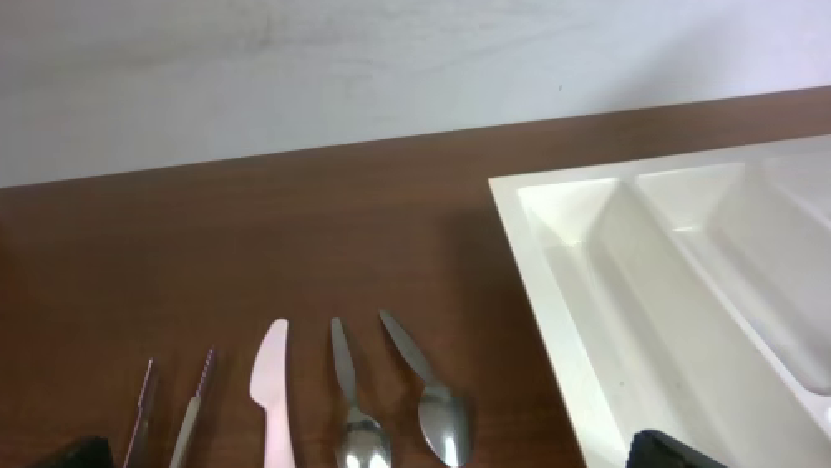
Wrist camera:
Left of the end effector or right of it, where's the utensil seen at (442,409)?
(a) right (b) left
(a) right
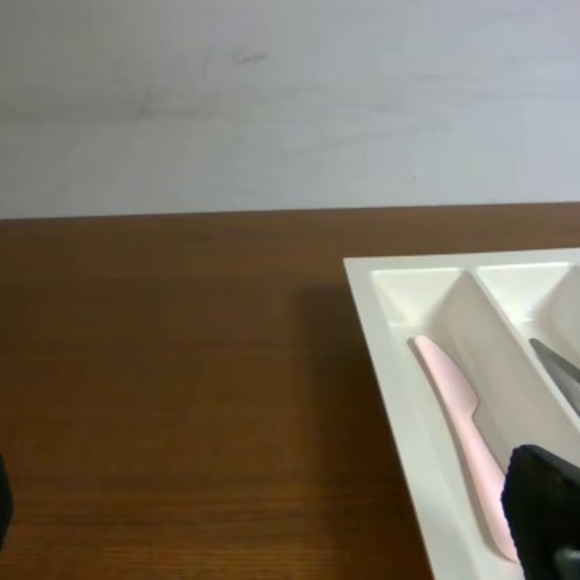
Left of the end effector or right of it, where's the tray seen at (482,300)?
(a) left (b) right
(b) right
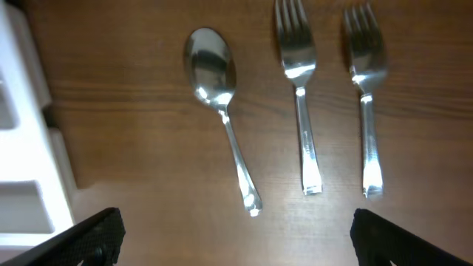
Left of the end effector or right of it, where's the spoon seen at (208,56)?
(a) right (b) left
(b) left
